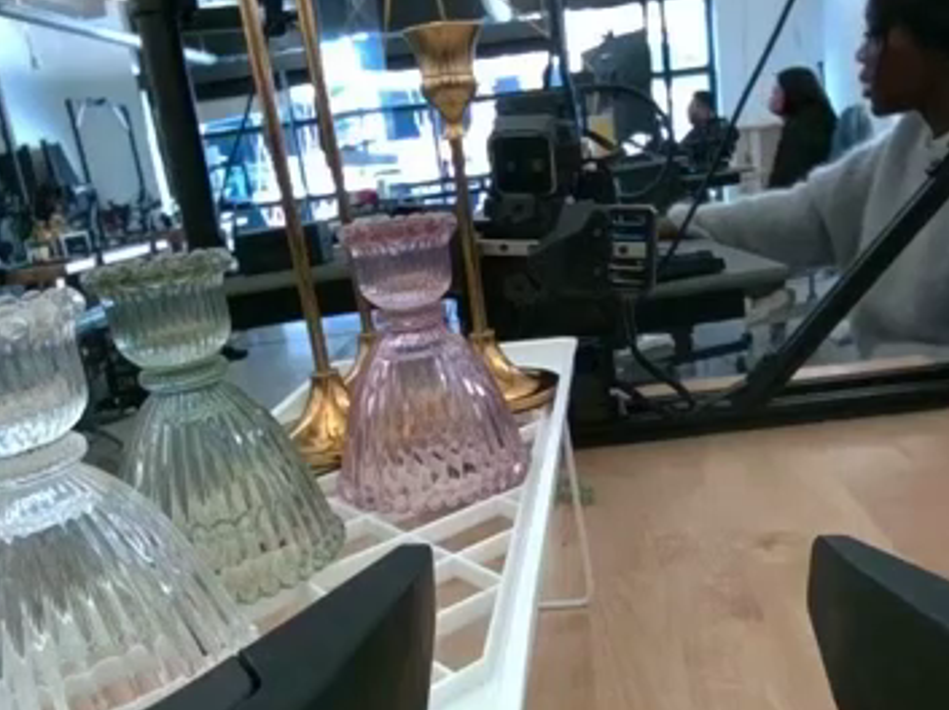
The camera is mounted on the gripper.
distance left right from fingers to the tall brass holder seen at (439, 41)?
4.8 centimeters left
In its own camera frame, must the tool tip rise or drop to point straight at the tall brass holder seen at (439, 41)?
up
What's the forward offset of the tall brass holder seen at (439, 41) from the fingertips along the tool axis?
27.5 centimeters
